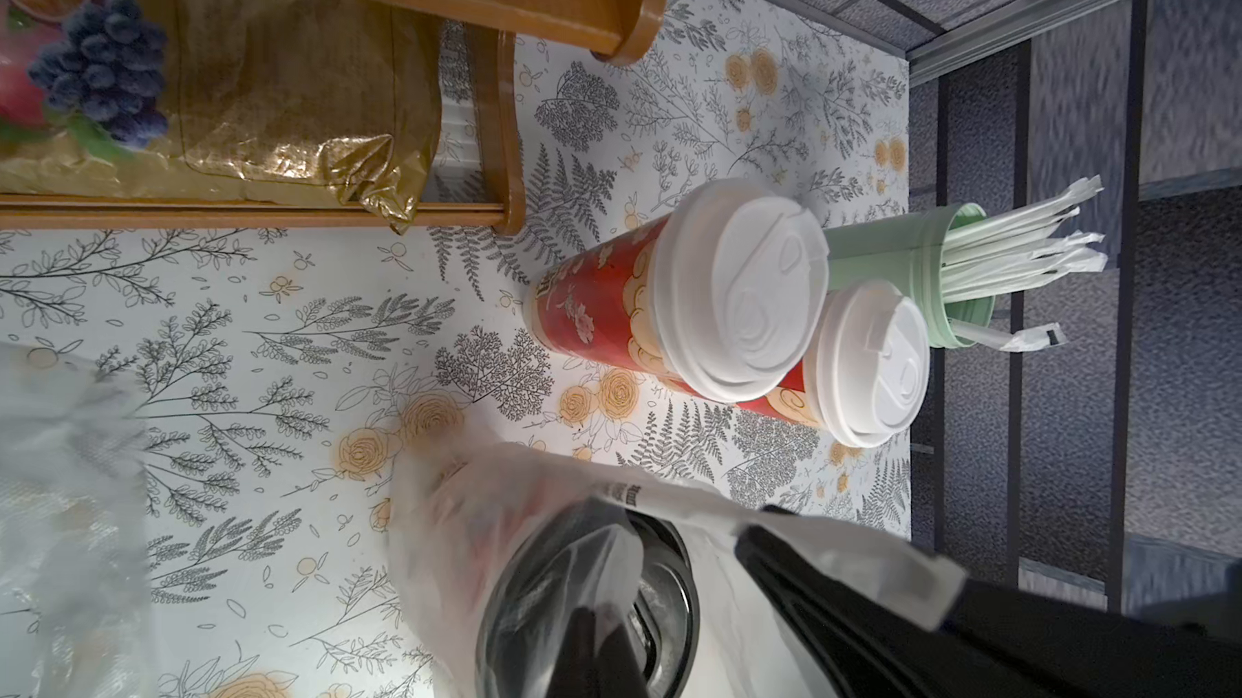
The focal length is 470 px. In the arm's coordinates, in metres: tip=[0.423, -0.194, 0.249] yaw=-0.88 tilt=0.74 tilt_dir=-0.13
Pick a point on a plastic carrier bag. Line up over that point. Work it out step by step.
Plastic carrier bag: at (51, 559)
Where the gripper would land: (383, 455)
Offset right in the picture: about -0.138 m
Offset up in the picture: about -0.030 m
Picture right, in the arm's axes = (cos(yaw), sin(yaw)) = (cos(-0.88), sin(-0.88)) = (0.637, -0.771)
Picture up, in the arm's axes = (-sin(yaw), cos(yaw)) = (0.771, 0.637)
Move = offset right * picture right + offset up * picture up = -0.138 * (0.637, -0.771) + (-0.030) * (0.771, 0.637) = (-0.111, 0.087) m
New position = tip + move = (0.423, -0.194) + (-0.111, 0.087) = (0.312, -0.107) m
Length of the move = sqrt((-0.111)^2 + 0.087^2) = 0.141 m
Lined up to begin with (within 0.02 m)? 0.141 >= 0.02, so no
